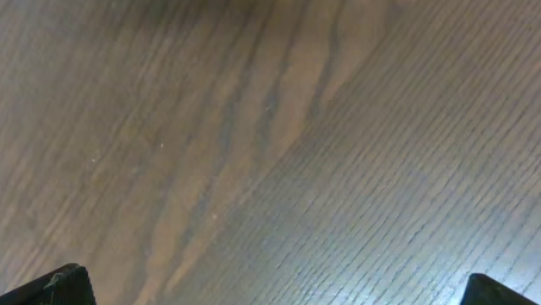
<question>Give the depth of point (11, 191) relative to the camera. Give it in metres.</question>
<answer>0.258 m</answer>
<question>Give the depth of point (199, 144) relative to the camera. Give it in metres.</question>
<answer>0.234 m</answer>
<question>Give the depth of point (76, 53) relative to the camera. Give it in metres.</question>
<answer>0.240 m</answer>
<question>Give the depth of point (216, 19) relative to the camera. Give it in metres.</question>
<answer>0.225 m</answer>
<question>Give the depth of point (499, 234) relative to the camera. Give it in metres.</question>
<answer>0.211 m</answer>
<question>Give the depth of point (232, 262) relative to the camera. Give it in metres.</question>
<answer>0.238 m</answer>
